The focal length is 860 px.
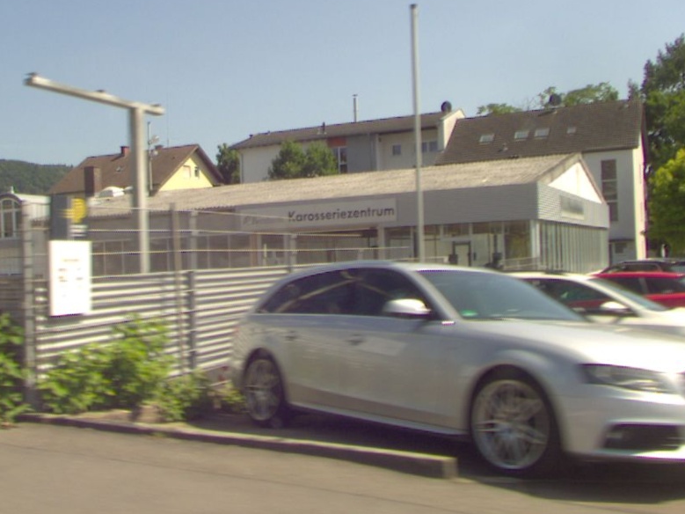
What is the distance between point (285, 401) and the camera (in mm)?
7473

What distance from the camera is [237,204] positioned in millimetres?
33454

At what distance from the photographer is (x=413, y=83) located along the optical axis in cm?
1522

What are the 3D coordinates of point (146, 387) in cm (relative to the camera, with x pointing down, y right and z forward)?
(112, -175, 754)

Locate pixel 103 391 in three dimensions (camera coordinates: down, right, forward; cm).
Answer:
(112, -207, 725)

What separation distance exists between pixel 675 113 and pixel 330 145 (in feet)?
89.3

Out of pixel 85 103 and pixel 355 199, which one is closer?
pixel 85 103

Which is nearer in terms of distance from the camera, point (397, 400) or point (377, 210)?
point (397, 400)

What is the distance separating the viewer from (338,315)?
303 inches

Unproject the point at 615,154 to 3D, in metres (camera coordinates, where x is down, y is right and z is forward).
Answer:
(-6.72, 18.25, 62.52)

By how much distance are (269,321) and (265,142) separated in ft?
218

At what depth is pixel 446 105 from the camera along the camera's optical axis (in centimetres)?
7434

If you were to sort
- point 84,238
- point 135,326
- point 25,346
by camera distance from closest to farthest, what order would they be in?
point 25,346, point 84,238, point 135,326

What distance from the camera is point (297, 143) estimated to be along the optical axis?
72665 millimetres

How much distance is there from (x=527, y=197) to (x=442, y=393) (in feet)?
75.7

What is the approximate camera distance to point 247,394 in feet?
25.7

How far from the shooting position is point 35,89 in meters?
7.26

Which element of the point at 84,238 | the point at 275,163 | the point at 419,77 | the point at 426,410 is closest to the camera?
the point at 426,410

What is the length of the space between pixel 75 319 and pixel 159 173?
72924mm

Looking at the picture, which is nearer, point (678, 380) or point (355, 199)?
point (678, 380)

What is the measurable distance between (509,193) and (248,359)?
2161 cm

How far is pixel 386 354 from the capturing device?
6438mm

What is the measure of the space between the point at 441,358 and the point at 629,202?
59.3m
